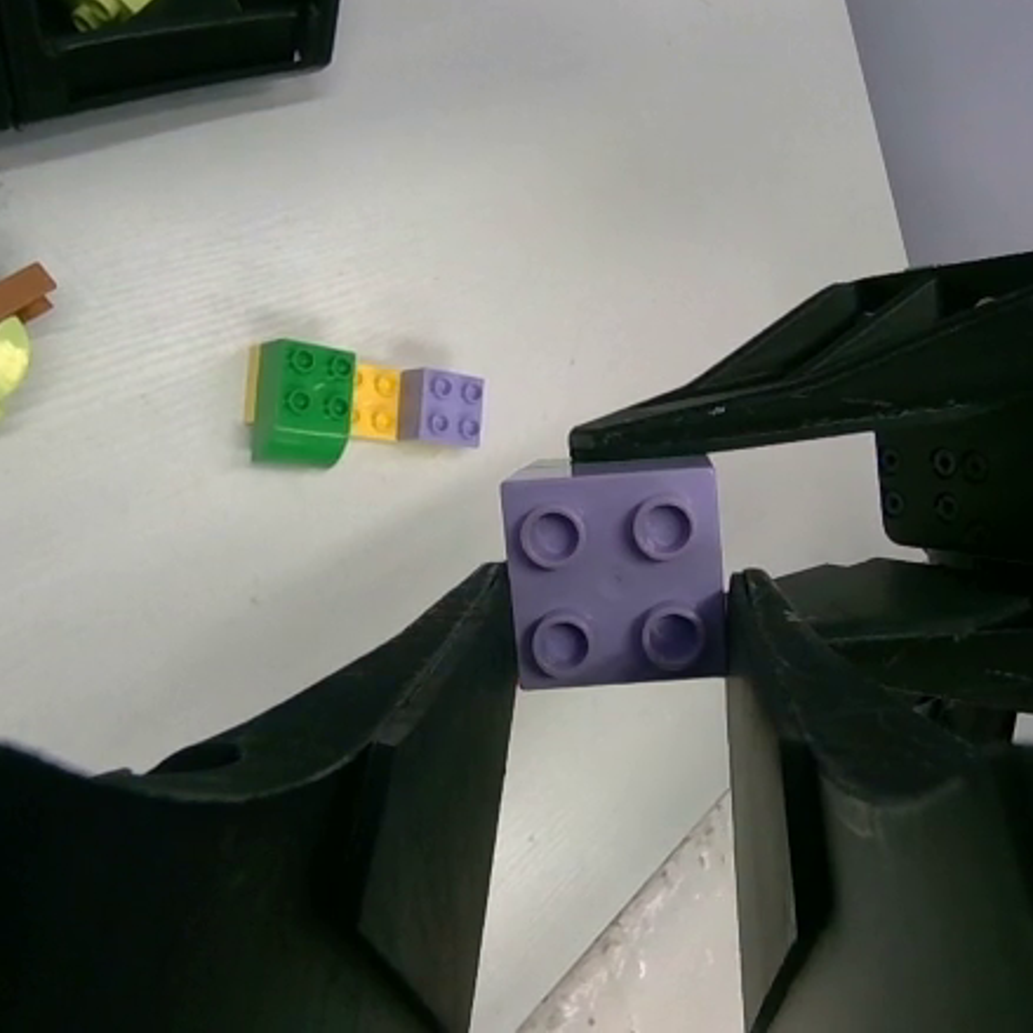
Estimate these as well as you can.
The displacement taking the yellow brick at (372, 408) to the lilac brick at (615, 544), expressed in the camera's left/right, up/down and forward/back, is 11.4 cm to the right, 4.1 cm down and 25.6 cm back.
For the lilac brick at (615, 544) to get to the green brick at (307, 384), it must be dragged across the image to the left.
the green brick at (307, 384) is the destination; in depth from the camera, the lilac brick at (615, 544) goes farther
